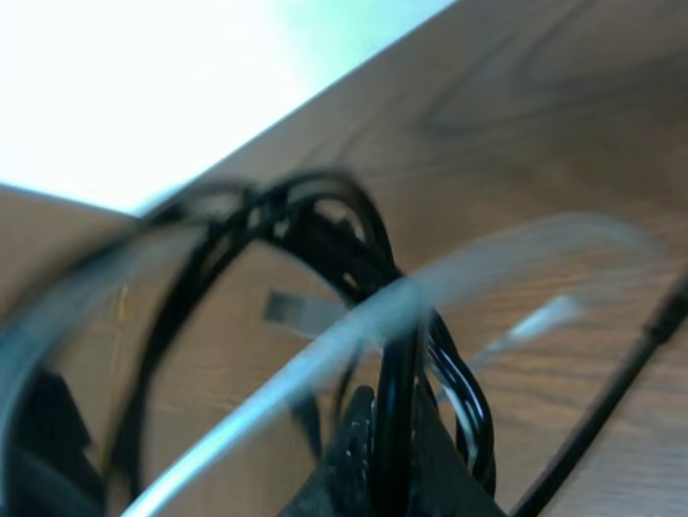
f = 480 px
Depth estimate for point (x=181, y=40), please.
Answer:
Point (x=181, y=40) sits about 0.47 m away.
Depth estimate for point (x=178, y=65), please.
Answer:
Point (x=178, y=65) sits about 0.51 m away.
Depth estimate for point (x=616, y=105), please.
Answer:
Point (x=616, y=105) sits about 0.29 m away.
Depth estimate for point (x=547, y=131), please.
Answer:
Point (x=547, y=131) sits about 0.32 m away.
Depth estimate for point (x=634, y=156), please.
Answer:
Point (x=634, y=156) sits about 0.27 m away.
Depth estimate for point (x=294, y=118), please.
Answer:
Point (x=294, y=118) sits about 0.58 m away.
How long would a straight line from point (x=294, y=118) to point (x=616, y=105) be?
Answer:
Around 0.38 m.
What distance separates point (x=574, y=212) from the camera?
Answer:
0.29 m from the camera.
